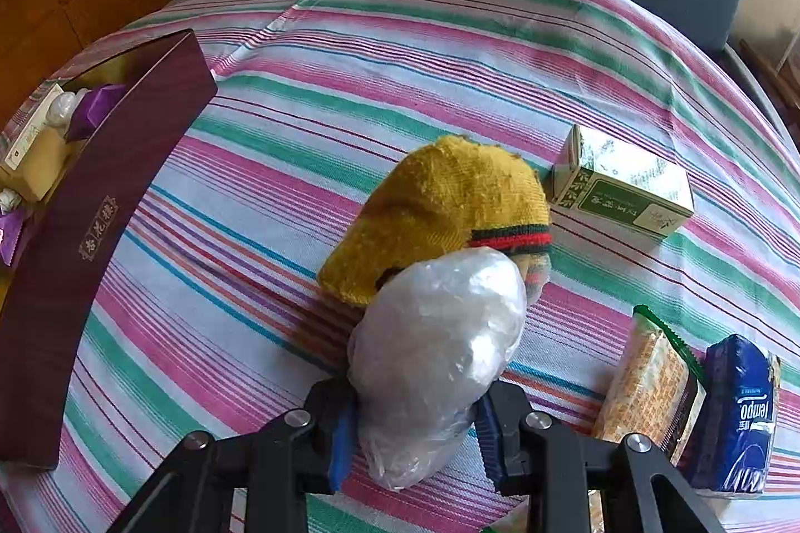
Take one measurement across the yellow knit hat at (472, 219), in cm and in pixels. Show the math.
Actual size: about 6.2 cm
Edges: (352, 222), (550, 218)
Size in the image = sqrt((550 - 352)^2 + (222 - 218)^2) = 198 px
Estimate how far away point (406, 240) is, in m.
0.10
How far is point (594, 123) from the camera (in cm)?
18.5
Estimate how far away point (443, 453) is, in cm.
9.3
